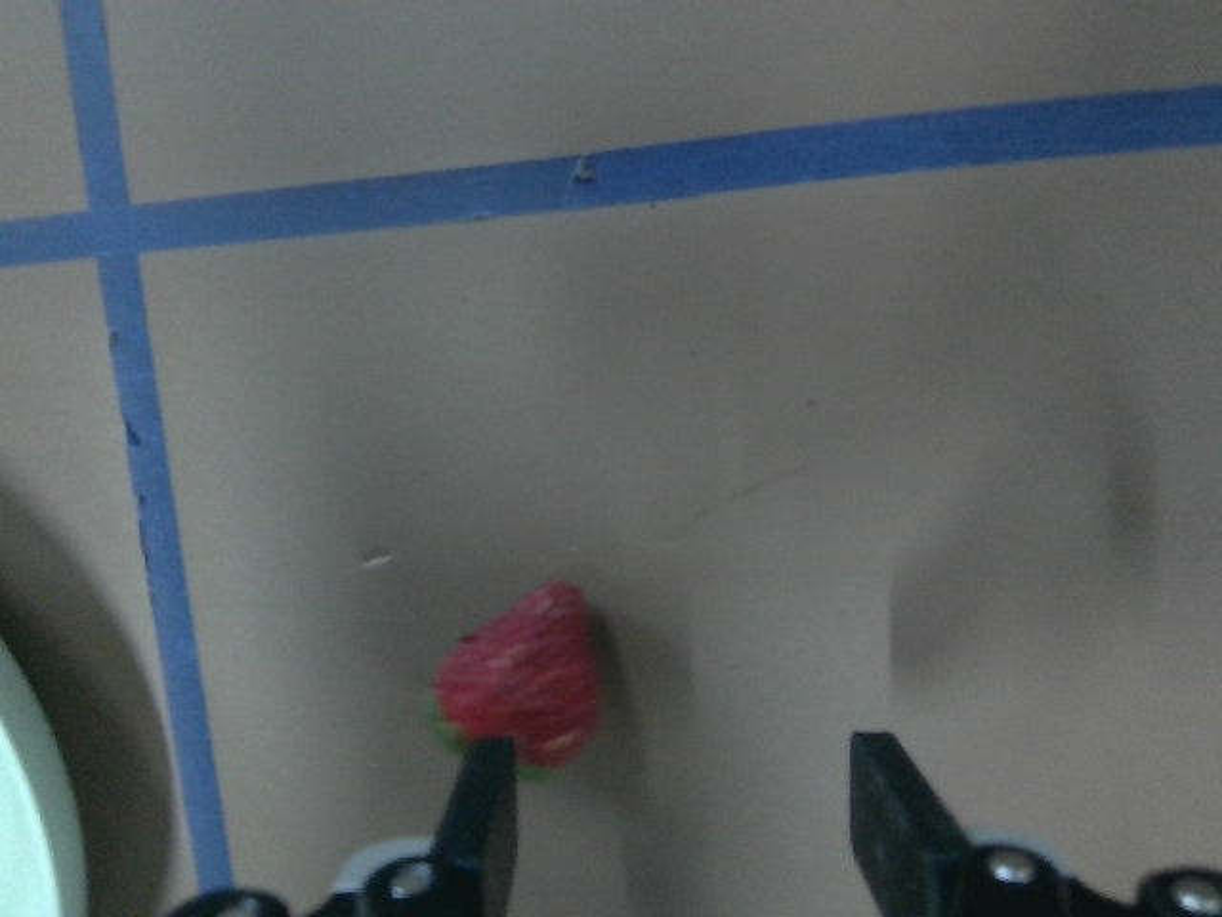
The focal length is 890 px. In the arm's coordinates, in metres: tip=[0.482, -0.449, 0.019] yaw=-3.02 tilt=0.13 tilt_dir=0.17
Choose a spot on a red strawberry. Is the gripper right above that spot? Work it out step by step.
Red strawberry: pixel (520, 679)
Going straight down, the gripper lands at: (688, 727)
Offset right in the image ≈ -0.032 m
Offset up in the image ≈ 0.014 m
Image right, in the arm's axes = (cos(yaw), sin(yaw)) = (cos(-3.02), sin(-3.02)) = (-0.993, -0.121)
Image up, in the arm's axes = (-sin(yaw), cos(yaw)) = (0.121, -0.993)
Move = offset right × image right + offset up × image up = -0.032 × (-0.993, -0.121) + 0.014 × (0.121, -0.993) = (0.033, -0.010) m
Goal = tip + move = (0.482, -0.449) + (0.033, -0.010) = (0.515, -0.459) m
Distance to move = √(0.033² + (-0.010)²) = 0.034 m
Lined up (within 0.02 m)? 0.034 ≥ 0.02, so no
